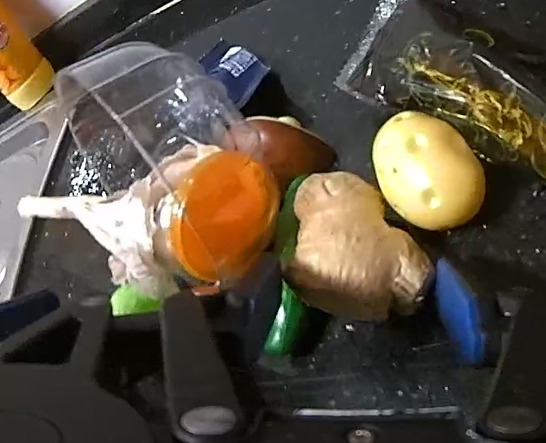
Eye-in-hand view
Which one's nearer, the surface at 82,344 or the surface at 24,264?
The surface at 82,344 is nearer.
Which one's nearer, the surface at 21,2 or the surface at 202,98?
The surface at 202,98 is nearer.
Which one's nearer, the surface at 266,229 or the surface at 326,252?
The surface at 326,252 is nearer.
How far is the surface at 266,229 located from the surface at 24,264?
Close to 23.5 centimetres.
How far is the surface at 21,2 from the surface at 326,252?
Roughly 44.7 centimetres in a straight line.
Depth to the surface at 401,259, please.
Looks like 14.2 centimetres.
Please determine how far apart the surface at 401,259 and the surface at 82,344 are.
Straight line: 9.1 centimetres.
